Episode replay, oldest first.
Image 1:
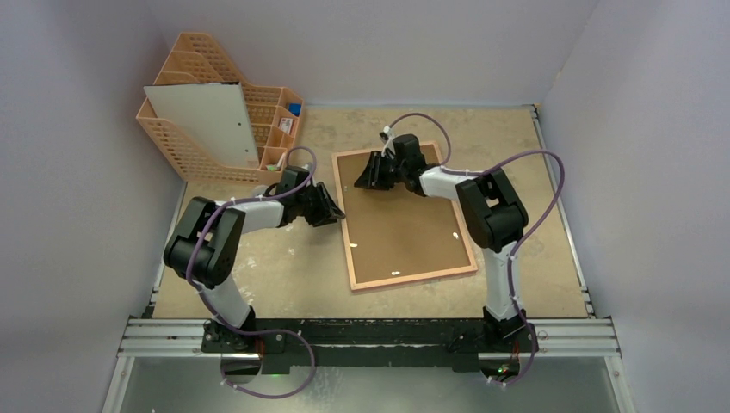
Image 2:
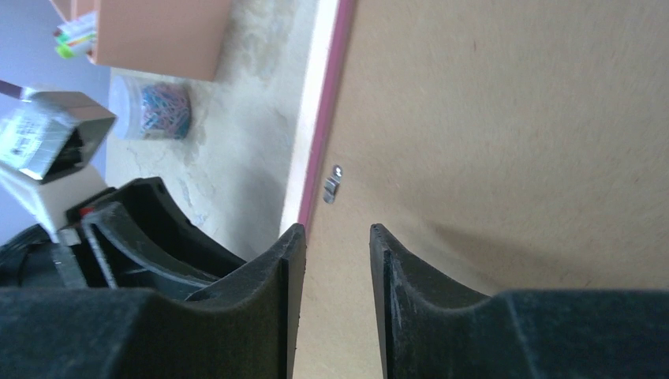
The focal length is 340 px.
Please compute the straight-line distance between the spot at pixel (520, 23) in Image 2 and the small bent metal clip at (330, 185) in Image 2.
11.9 cm
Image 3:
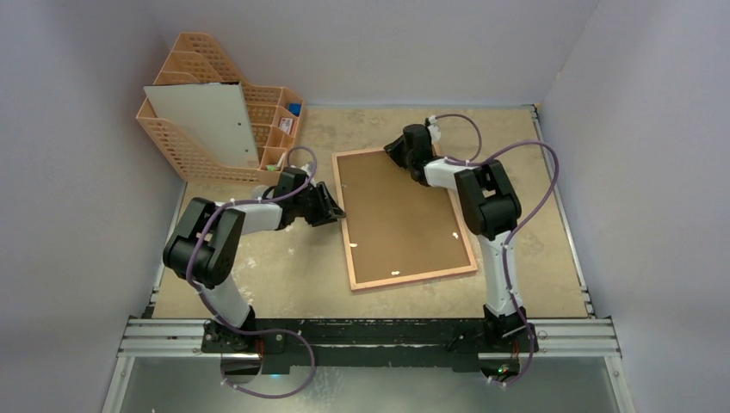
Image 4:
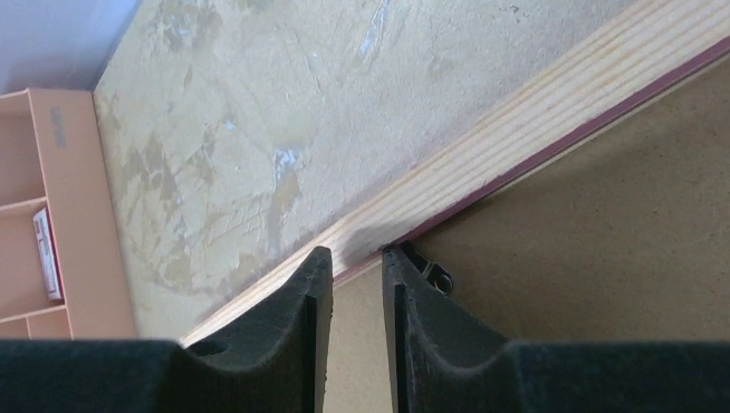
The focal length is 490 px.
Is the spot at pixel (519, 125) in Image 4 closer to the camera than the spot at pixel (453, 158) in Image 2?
yes
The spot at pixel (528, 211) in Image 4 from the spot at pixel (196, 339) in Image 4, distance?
19.1 cm
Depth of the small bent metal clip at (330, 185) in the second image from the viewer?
20.0 cm
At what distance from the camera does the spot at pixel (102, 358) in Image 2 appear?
3.0 cm
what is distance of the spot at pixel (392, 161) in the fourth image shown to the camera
16.4 cm
